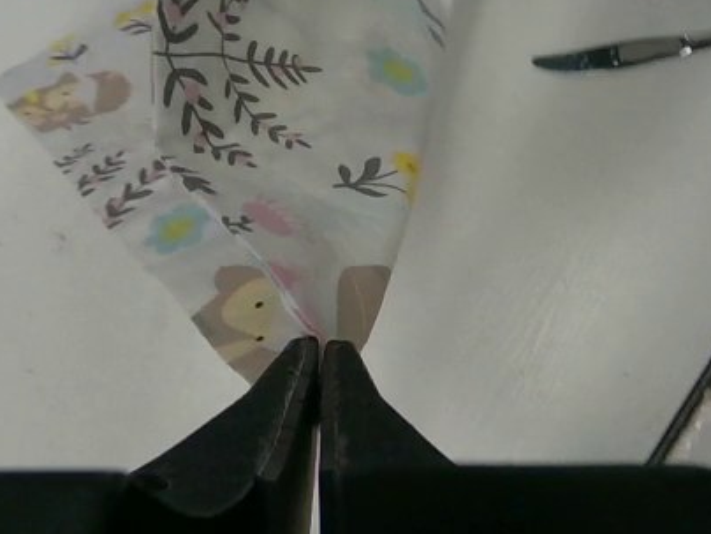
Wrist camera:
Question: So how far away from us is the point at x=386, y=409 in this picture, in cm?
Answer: 10.2 cm

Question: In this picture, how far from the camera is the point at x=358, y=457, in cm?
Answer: 8.4 cm

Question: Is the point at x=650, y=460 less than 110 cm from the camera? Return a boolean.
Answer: true

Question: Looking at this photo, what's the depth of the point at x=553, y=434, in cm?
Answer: 45.2 cm

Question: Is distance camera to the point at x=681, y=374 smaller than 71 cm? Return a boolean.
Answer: true

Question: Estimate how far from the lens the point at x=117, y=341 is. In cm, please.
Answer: 46.6 cm

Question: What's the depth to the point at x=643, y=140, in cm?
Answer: 43.7 cm

